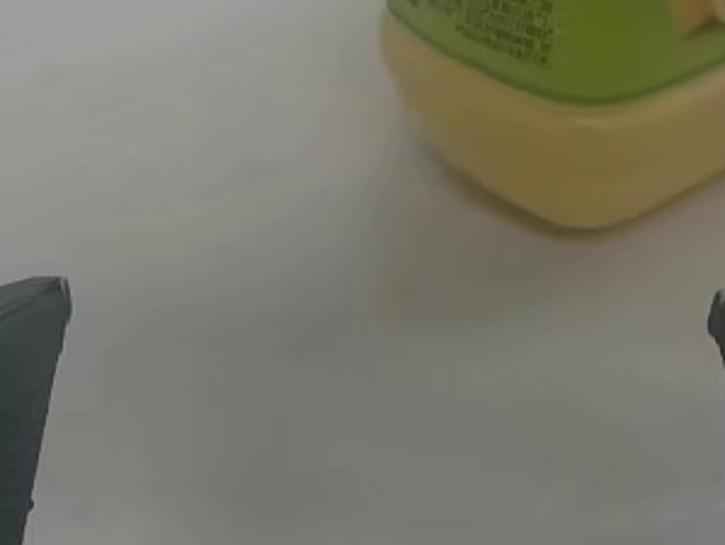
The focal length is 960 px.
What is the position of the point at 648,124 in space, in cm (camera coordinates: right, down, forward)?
(4.9, -2.5, 16.5)

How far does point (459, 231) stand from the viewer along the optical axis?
0.631ft

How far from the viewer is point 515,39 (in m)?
0.162

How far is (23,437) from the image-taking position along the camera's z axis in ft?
0.279

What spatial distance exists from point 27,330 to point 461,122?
0.358ft

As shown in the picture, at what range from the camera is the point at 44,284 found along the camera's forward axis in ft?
0.312

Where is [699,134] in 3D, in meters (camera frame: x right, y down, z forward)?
(0.061, -0.025, 0.174)

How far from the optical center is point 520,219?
0.635 feet

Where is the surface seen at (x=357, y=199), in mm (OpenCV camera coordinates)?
(-1, -15, 199)

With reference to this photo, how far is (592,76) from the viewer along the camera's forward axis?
161mm

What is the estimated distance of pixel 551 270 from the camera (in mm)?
184

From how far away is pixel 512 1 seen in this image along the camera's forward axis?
0.158 m

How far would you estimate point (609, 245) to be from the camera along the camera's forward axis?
18.7 cm
